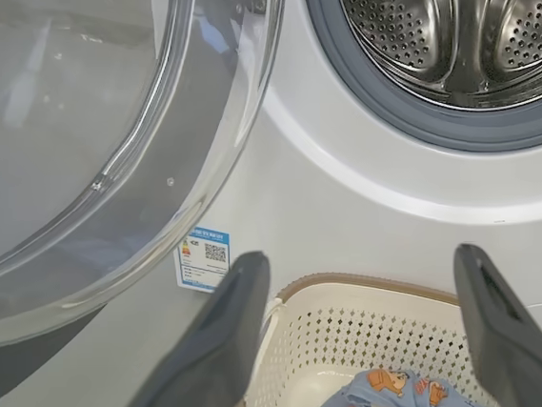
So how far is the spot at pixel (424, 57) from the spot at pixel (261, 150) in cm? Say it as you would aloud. Thirty-three centimetres
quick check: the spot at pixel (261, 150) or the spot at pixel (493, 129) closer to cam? The spot at pixel (493, 129)
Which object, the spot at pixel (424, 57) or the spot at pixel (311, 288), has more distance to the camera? The spot at pixel (424, 57)
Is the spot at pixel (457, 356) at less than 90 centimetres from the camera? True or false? True
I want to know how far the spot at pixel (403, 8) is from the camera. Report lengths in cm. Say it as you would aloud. Sixty-one centimetres
